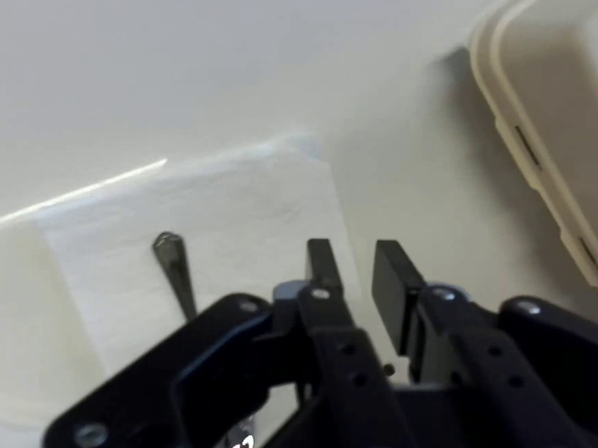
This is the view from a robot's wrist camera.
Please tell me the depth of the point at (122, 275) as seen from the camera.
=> about 31.5 cm
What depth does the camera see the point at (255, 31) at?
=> about 29.2 cm
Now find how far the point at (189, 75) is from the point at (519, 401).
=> about 25.7 cm
